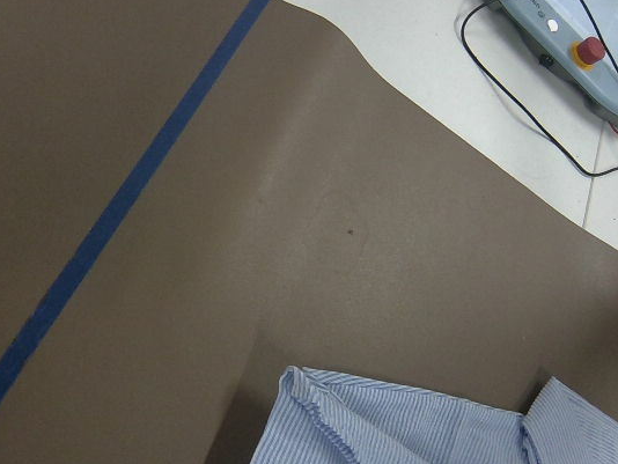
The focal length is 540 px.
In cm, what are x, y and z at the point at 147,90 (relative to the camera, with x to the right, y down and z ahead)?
(-8.9, -7.8, 29.2)

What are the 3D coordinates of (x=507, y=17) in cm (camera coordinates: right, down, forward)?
(23.1, -25.0, 63.5)

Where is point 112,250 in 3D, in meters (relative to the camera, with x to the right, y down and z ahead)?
(-0.096, 0.009, 0.260)

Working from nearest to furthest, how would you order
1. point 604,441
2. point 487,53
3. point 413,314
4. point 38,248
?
1. point 38,248
2. point 413,314
3. point 604,441
4. point 487,53

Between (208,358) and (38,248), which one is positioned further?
(208,358)

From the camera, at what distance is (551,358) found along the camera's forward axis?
0.375 metres

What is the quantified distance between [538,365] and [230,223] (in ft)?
0.756

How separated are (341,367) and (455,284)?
0.336ft

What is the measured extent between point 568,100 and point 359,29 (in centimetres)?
28.7

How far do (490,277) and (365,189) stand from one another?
0.108 meters

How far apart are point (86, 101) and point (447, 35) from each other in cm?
42.8

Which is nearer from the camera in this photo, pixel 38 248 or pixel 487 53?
pixel 38 248

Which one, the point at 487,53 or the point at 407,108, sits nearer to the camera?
the point at 407,108

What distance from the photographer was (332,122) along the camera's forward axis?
13.55 inches

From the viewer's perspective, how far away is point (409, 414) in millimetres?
311

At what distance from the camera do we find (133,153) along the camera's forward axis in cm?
27.8

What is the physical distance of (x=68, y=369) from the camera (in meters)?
0.237

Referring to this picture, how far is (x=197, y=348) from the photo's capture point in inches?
10.47

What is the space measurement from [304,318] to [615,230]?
473 millimetres

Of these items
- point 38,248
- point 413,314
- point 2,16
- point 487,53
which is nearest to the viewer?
point 38,248

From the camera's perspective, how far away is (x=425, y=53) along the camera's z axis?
0.557m

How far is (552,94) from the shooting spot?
25.00 inches

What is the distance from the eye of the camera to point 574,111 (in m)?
0.645
